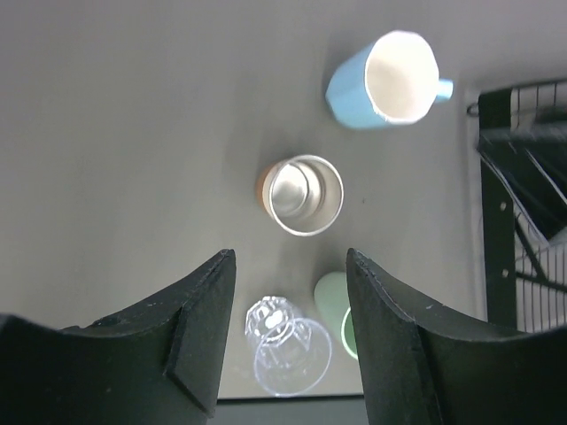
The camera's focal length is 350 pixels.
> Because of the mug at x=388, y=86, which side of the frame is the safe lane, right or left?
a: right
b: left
b
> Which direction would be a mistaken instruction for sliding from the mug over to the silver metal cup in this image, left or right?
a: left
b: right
b
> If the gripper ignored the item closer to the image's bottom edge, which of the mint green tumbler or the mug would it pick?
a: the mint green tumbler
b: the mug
b
